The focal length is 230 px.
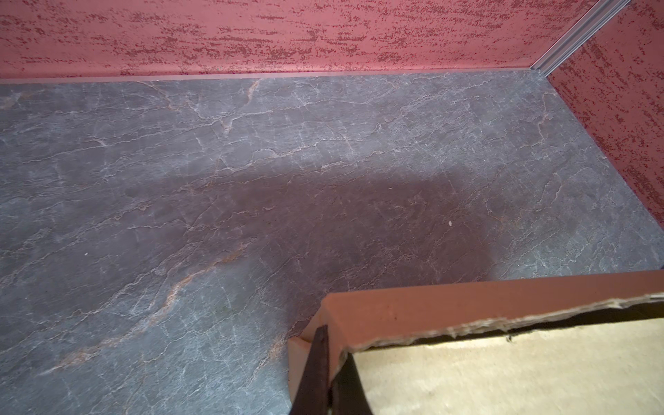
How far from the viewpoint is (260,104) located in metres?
0.344

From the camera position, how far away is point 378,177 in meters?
0.341

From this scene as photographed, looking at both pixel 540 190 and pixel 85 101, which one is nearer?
pixel 85 101

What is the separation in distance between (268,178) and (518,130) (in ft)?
1.609

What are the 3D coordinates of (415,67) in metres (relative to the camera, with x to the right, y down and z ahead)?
(0.179, -0.267, 0.483)

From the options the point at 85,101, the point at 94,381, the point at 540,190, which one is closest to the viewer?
the point at 94,381

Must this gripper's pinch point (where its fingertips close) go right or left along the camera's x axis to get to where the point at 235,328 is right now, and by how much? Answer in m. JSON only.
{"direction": "left", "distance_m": 0.094}

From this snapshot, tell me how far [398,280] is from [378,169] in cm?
15.0

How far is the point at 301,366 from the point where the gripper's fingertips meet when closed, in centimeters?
6.8

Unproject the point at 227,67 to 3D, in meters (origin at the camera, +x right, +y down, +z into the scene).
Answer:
(-0.160, -0.202, 0.366)

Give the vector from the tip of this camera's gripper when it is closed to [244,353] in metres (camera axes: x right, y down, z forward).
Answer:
(-0.082, 0.084, 0.130)

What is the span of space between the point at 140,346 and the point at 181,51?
34.7cm

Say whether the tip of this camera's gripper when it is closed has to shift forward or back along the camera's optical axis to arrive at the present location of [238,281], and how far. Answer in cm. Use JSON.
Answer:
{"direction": "forward", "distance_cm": 15.3}

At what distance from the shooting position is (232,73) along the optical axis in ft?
1.193

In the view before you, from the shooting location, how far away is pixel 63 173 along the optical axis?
0.822ft

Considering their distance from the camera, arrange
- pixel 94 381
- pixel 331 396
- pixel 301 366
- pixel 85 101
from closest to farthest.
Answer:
pixel 331 396 → pixel 301 366 → pixel 94 381 → pixel 85 101

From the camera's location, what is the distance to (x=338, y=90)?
15.41 inches

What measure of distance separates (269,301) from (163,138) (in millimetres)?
230

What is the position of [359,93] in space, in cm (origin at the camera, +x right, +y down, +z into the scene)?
(5.0, -17.9, 39.8)

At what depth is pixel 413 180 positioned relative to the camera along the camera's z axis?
13.89 inches

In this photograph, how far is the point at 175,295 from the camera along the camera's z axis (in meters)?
0.231

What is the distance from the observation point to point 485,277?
316 mm

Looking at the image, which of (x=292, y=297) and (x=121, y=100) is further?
(x=121, y=100)

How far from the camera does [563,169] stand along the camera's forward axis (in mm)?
441

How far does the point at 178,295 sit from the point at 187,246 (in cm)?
4.7

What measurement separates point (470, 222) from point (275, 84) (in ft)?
1.171

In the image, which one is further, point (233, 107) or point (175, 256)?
point (233, 107)
